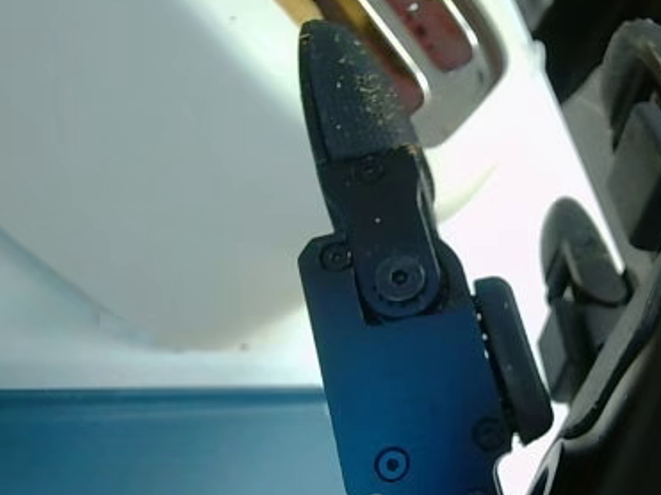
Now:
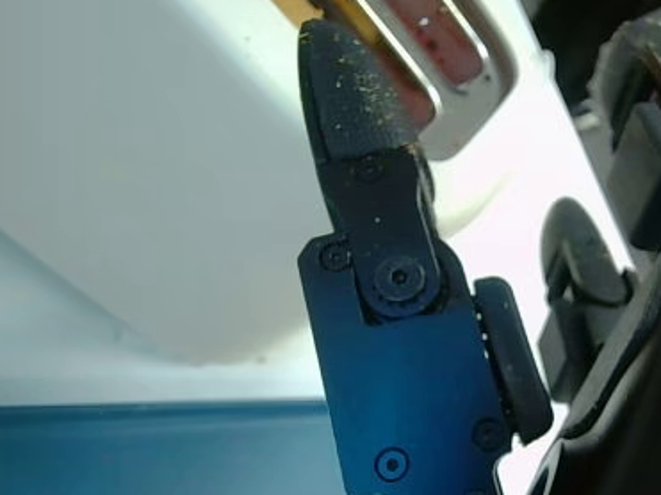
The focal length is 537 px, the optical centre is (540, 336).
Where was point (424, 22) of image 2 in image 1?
[414, 7]
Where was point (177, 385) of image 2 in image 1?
[157, 371]
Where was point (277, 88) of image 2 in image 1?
[262, 70]
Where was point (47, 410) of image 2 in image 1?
[24, 394]
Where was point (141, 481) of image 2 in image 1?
[120, 468]
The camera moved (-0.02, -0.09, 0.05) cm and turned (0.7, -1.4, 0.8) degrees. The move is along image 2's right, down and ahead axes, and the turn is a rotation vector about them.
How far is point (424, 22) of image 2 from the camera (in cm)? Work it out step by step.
Match in image 1: (414, 7)
Lens distortion: small
Corrected for the turn = (414, 7) rotated by (-0.7, 1.4, -0.8) degrees = (424, 19)
Shift in y = 19 − 22 = -3 px, too small to triangulate
Depth ≈ 18.4 cm
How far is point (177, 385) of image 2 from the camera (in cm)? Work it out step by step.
Match in image 1: (157, 371)
Lens distortion: small
Corrected for the turn = (157, 371) rotated by (-0.7, 1.4, -0.8) degrees = (177, 382)
Shift in y = 382 − 385 = -3 px, too small to triangulate
Depth ≈ 22.7 cm
